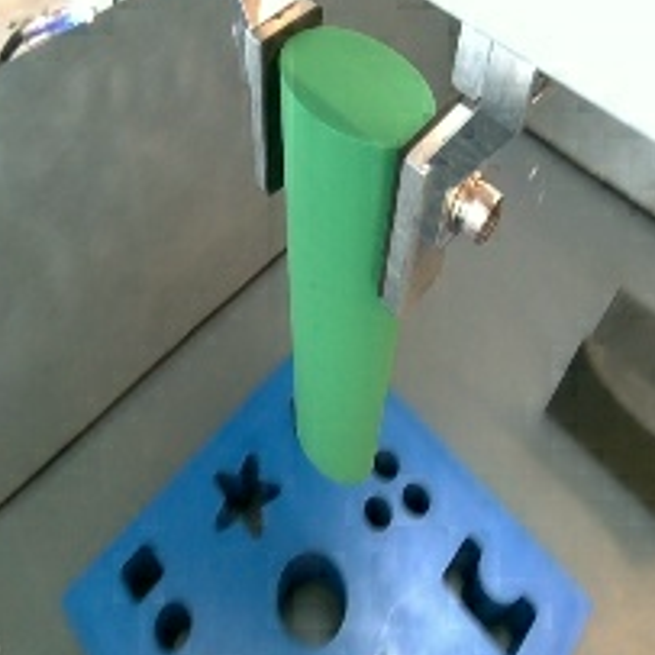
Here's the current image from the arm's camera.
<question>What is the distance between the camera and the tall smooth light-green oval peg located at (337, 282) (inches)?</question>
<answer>5.7 inches.</answer>
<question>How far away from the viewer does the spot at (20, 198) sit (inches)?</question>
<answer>14.7 inches.</answer>
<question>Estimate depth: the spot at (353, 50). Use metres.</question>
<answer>0.134 metres.</answer>
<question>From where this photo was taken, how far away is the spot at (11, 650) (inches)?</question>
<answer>13.1 inches.</answer>
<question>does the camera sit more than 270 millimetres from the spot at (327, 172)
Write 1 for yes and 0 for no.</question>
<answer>0</answer>
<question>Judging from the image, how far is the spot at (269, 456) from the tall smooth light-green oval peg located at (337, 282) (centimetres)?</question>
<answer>22.2 centimetres.</answer>
